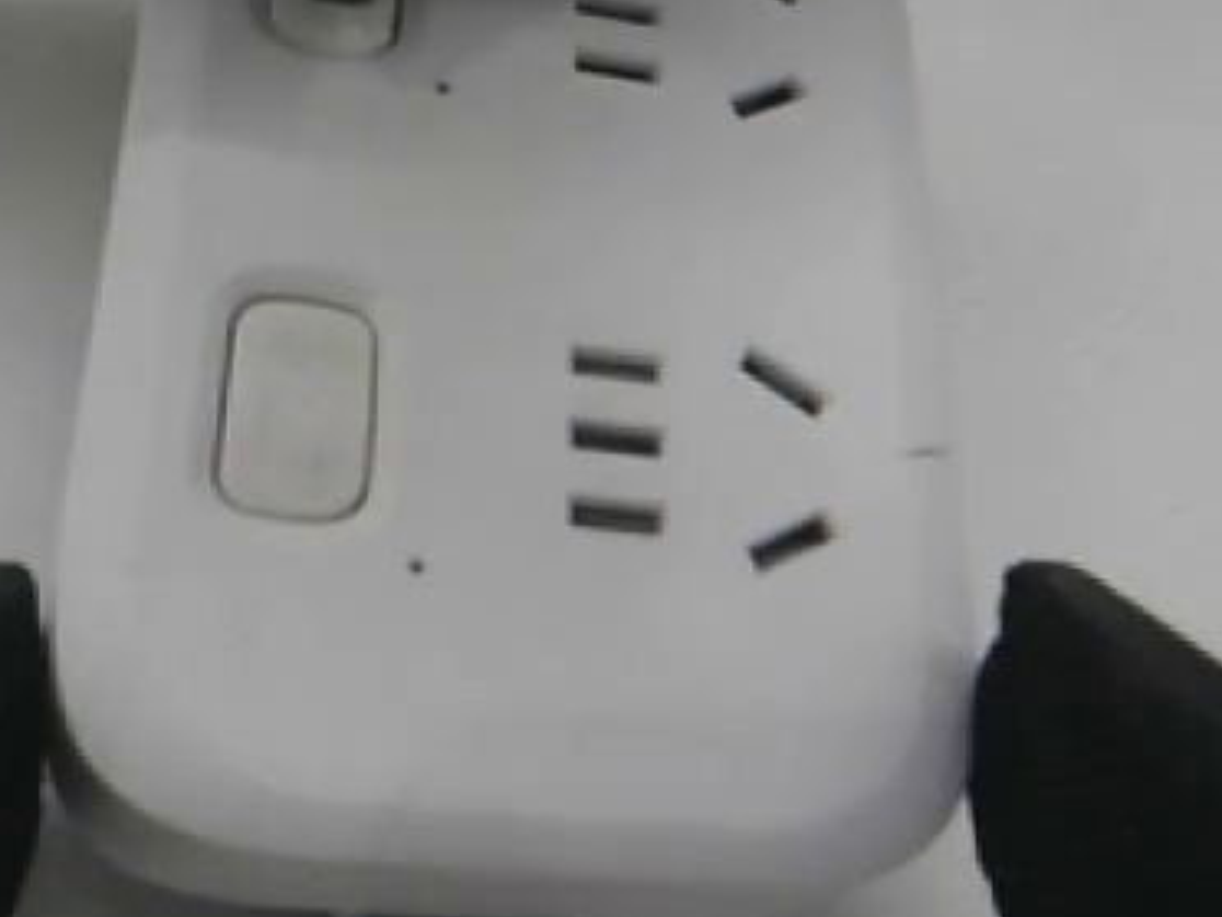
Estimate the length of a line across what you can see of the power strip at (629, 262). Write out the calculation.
Physical size ~ 6.9 cm
Edge pixels: (106, 262), (924, 262)
Apparent size = 924 - 106 = 818 px
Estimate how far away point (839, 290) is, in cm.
13.7
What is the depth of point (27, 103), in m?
0.163
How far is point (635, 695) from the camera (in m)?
0.118
